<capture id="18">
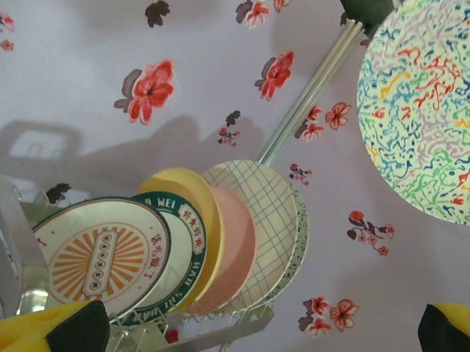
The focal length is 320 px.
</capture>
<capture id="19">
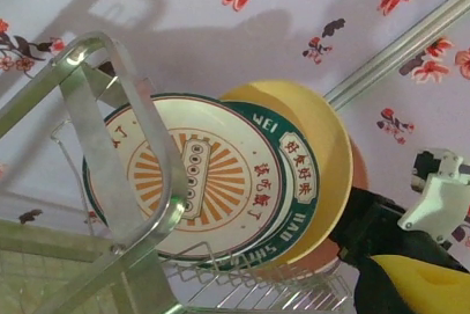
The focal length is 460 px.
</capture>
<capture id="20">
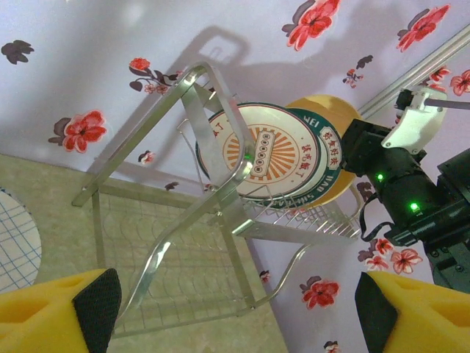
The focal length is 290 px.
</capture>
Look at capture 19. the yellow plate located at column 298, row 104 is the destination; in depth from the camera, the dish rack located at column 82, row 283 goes farther
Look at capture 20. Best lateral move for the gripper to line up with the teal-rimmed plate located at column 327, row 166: right.
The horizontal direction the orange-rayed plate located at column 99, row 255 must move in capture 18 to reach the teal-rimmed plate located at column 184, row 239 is right.
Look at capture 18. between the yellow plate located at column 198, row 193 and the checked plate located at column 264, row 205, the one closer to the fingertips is the yellow plate.
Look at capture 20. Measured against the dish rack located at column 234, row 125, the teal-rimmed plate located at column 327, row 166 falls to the right in the image.
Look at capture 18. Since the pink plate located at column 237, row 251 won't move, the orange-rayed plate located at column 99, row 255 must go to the right in the image to meet it.
